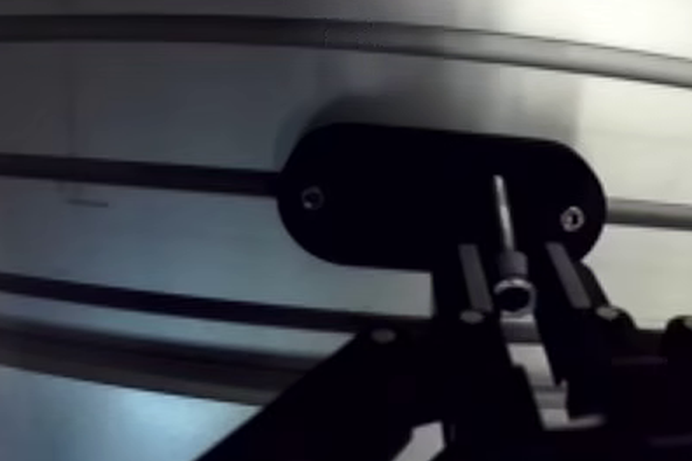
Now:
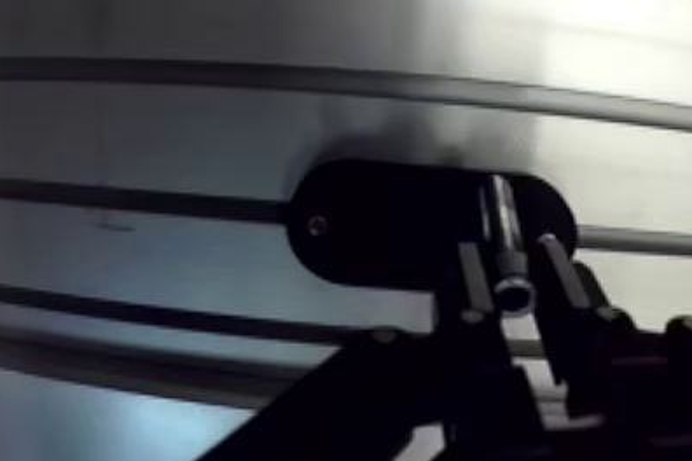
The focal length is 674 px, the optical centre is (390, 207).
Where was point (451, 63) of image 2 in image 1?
[462, 14]
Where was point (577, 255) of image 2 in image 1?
[604, 232]
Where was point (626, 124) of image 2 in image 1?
[658, 85]
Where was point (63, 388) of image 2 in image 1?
[40, 379]
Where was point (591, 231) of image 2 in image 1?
[620, 203]
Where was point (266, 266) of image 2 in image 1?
[257, 244]
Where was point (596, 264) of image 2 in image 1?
[624, 241]
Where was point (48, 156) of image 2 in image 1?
[17, 126]
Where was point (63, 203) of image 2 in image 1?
[35, 177]
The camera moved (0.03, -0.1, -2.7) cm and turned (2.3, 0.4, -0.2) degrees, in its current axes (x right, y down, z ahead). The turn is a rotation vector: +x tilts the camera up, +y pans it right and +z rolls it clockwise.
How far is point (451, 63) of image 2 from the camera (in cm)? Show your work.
In image 1: (462, 14)
Lens distortion: too large to triangulate
Estimated depth: about 22.5 cm
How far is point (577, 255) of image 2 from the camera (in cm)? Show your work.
In image 1: (604, 232)
Lens distortion: too large to triangulate
Estimated depth: about 25.0 cm
